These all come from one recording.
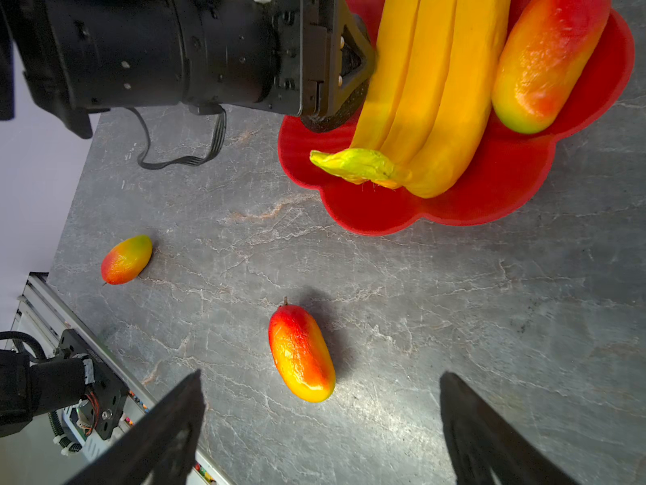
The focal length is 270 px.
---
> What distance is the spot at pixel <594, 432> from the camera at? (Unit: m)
0.178 m
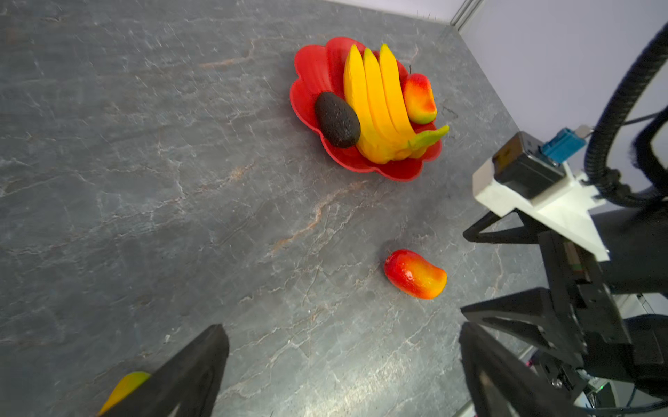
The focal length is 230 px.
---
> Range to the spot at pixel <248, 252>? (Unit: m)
0.268 m
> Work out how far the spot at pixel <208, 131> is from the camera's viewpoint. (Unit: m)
0.304 m
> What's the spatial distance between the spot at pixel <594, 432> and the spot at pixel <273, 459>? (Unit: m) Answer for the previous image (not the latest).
0.256 m
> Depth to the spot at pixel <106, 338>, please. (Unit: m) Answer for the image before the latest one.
0.426 m
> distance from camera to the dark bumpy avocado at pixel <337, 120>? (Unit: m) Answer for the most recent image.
0.324 m
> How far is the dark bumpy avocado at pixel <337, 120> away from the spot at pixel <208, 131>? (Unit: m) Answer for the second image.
0.169 m
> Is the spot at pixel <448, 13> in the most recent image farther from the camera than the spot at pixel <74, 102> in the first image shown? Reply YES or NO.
YES
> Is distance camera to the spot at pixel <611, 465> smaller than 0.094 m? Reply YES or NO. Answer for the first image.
NO
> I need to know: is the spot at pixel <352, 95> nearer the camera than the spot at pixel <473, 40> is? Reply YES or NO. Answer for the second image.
YES
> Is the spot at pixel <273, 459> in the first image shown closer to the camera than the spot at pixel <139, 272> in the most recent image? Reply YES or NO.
NO
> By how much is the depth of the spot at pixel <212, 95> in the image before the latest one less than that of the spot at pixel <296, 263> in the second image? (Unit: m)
0.128 m
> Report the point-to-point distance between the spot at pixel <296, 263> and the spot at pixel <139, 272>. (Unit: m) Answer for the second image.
0.153 m
